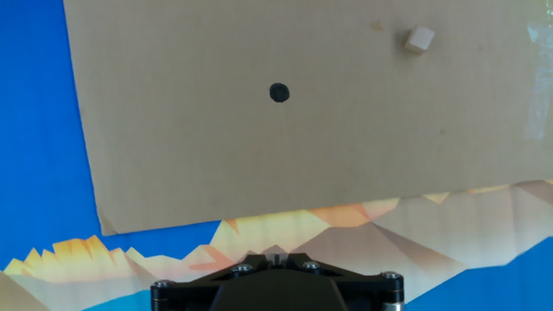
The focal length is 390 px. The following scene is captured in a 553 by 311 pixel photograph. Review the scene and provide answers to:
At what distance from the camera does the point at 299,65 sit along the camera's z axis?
42.4cm

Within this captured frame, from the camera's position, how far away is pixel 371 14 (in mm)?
413

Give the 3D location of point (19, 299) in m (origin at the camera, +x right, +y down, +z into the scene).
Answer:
(-0.320, 0.170, 0.478)

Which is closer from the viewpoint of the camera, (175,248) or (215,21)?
(215,21)

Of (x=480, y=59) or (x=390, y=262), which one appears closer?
(x=480, y=59)

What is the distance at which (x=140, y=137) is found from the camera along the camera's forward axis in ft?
1.464

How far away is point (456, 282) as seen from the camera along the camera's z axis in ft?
1.435

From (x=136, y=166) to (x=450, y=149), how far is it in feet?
1.146

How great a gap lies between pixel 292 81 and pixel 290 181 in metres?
0.111

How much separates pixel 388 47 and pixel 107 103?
0.317 meters

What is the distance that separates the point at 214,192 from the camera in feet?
1.461

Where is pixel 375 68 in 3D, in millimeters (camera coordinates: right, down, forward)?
(102, -99, 418)

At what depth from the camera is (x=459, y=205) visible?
0.429 m

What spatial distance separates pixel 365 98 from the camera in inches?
16.61

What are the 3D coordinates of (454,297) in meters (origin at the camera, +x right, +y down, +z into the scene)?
(0.196, 0.153, 0.439)

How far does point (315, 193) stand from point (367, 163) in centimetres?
6.6

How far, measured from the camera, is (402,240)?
1.434ft

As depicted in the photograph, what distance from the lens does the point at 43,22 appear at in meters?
0.444

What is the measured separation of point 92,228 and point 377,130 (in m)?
0.347

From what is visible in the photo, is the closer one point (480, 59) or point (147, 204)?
point (480, 59)

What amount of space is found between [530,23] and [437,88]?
0.113 metres
